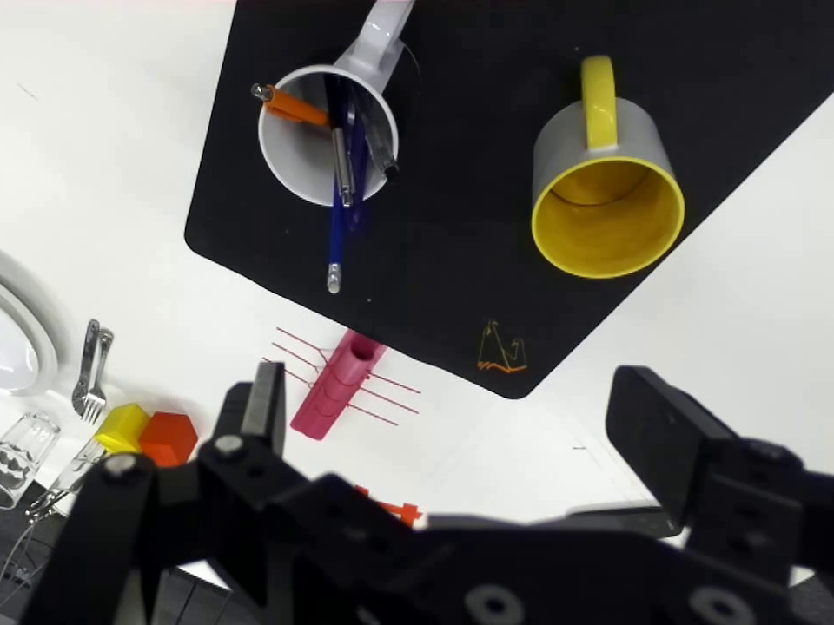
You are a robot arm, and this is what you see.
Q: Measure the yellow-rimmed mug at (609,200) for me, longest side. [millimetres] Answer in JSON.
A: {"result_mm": 119}
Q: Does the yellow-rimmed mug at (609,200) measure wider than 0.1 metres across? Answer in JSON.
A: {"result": false}
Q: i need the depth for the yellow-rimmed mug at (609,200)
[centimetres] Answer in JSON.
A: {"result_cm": 44.6}
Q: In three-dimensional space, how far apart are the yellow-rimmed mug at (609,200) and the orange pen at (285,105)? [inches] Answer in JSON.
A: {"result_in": 9.4}
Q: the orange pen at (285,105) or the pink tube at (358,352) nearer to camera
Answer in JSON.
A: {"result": "orange pen"}
